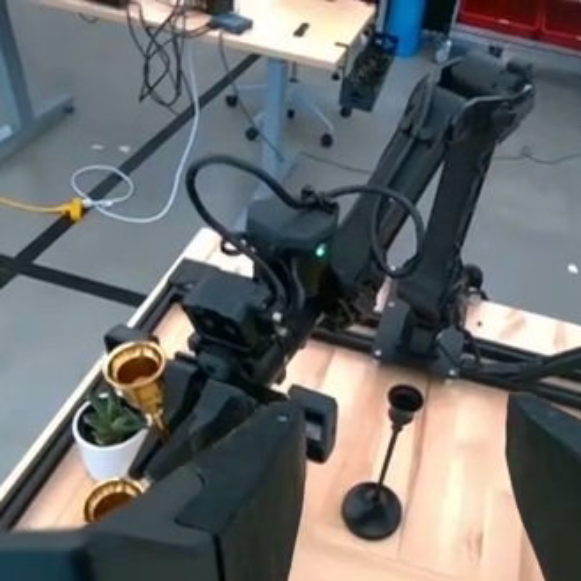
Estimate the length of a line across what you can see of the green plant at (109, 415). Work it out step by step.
Physical size ~ 5.6 cm
Opposite edges: (94, 395), (125, 438)
Size in pixels = sqrt((125 - 94)**2 + (438 - 395)**2) = 53 px
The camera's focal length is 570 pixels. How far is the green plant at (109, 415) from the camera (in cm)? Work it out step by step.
Depth = focal length * physical size / size in pixels = 570 * 5.6 / 53 = 60.2 cm
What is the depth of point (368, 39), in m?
2.25
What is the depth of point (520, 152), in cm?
338.7
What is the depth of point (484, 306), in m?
0.94
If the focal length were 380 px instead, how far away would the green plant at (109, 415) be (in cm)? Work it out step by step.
Depth = focal length * physical size / size in pixels = 380 * 5.6 / 53 = 40.2 cm
